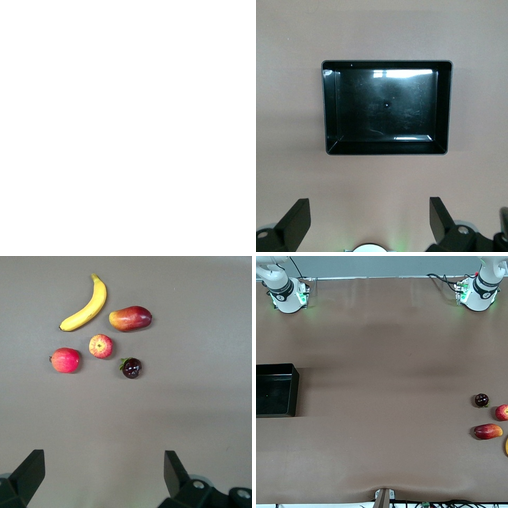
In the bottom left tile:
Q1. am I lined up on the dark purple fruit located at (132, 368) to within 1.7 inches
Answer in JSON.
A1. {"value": false}

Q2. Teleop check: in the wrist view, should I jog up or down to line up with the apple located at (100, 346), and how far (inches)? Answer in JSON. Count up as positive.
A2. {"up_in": 5.2}

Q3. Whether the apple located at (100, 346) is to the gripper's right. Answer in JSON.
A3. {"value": false}

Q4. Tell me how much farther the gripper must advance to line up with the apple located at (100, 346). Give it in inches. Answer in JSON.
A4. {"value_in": 16.5}

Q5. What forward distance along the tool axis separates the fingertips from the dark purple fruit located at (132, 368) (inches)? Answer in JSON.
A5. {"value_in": 16.8}

